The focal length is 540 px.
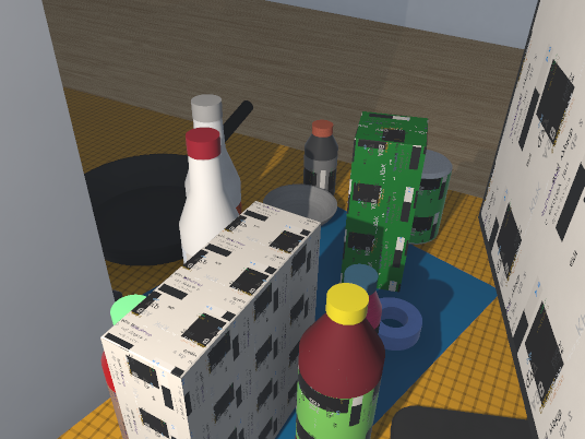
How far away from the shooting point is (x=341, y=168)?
0.89 m

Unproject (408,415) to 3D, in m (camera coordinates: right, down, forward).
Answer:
(0.108, 0.183, 0.496)

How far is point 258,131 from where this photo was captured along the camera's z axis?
8.152 feet

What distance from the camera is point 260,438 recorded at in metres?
0.45

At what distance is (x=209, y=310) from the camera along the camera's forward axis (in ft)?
1.11

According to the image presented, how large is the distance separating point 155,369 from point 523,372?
0.26 m

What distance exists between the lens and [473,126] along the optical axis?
8.461 feet

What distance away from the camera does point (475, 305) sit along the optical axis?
2.078ft

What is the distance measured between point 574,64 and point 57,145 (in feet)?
1.16

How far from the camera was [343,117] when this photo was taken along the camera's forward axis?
2.63 meters

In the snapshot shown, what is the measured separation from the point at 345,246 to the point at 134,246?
281 mm

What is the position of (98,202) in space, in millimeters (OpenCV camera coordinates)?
(-282, -25, 782)

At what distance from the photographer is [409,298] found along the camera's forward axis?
64.0 centimetres

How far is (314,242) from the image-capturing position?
1.387 ft

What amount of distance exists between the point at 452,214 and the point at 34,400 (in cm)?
58.9

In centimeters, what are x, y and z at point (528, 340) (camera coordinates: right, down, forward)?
(17.2, 8.8, 38.8)
